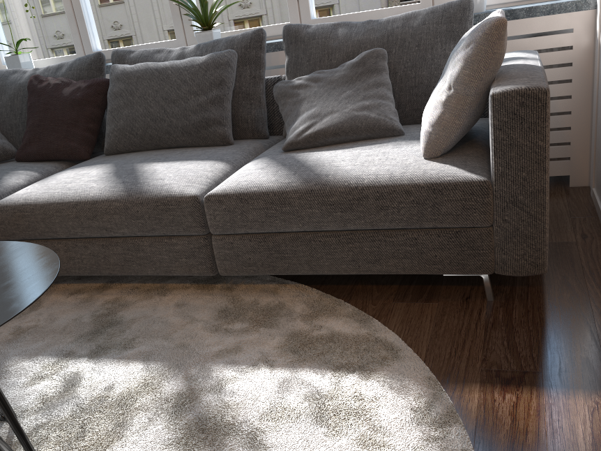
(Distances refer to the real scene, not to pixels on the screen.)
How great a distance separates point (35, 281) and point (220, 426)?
1.84 feet

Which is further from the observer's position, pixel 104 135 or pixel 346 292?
pixel 104 135

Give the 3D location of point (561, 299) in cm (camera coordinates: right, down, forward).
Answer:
(81, 23, 189)

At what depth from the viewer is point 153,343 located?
6.47 ft

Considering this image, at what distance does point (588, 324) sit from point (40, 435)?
1.53 m

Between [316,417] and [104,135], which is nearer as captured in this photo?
[316,417]

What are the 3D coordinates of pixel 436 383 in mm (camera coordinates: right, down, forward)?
(346, 403, 1550)

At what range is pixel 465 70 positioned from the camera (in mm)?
1911

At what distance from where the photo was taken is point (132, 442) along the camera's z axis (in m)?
1.49

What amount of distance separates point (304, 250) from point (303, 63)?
1.03m

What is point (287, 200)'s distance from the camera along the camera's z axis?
6.61 feet

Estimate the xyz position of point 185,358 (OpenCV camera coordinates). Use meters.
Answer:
(-0.35, 0.40, 1.85)

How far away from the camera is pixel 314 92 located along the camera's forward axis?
8.31ft

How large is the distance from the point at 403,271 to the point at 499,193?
390 mm

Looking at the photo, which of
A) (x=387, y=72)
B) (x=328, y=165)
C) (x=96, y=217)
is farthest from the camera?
(x=387, y=72)

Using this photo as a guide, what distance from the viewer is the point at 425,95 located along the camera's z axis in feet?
8.30

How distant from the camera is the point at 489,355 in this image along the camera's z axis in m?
1.66

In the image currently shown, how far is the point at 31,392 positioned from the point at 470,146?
1594 millimetres

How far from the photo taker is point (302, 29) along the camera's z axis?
276 centimetres

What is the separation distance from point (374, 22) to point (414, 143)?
736 millimetres

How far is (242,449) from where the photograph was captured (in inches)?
55.2

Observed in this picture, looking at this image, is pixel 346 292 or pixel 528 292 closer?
pixel 528 292

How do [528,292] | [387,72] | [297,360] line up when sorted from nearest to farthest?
1. [297,360]
2. [528,292]
3. [387,72]
